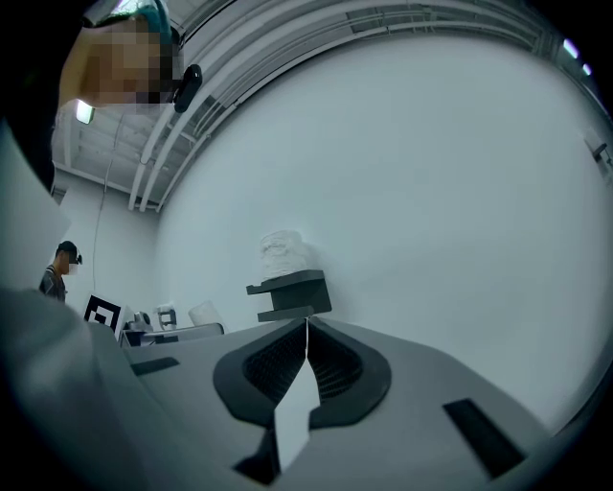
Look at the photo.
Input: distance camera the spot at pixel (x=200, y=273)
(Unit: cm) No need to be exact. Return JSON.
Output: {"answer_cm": 63}
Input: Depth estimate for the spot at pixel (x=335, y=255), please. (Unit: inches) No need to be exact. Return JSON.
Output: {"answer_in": 13}
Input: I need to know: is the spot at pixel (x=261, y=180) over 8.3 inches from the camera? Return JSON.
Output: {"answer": true}
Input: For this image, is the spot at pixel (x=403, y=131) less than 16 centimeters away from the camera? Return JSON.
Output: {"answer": false}
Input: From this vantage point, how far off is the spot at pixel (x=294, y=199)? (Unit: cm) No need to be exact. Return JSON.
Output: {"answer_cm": 42}
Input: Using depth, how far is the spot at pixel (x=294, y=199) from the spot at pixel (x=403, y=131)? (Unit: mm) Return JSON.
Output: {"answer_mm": 376}
